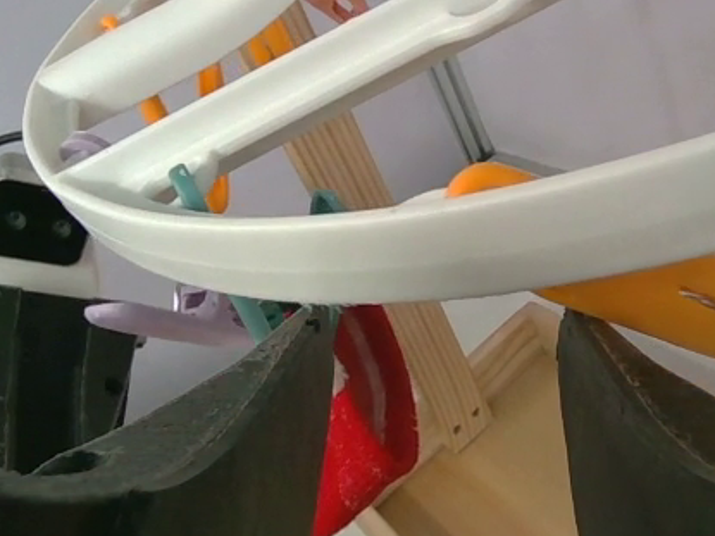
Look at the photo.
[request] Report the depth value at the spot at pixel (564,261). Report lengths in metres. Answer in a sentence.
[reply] The distance between the lens and the spot at pixel (564,261) is 0.101 m.
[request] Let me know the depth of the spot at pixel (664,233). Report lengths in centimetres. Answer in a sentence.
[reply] The depth of the spot at pixel (664,233) is 9.4 cm.
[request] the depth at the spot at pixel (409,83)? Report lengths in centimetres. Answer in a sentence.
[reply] From the lens, the spot at pixel (409,83) is about 92.6 cm away.
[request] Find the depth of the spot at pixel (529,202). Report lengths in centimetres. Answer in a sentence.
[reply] The z-distance from the camera to the spot at pixel (529,202) is 9.9 cm.
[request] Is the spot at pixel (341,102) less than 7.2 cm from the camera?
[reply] No
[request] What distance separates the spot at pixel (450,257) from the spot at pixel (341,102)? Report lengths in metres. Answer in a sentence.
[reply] Between the spot at pixel (450,257) and the spot at pixel (341,102), the distance is 0.053 m.
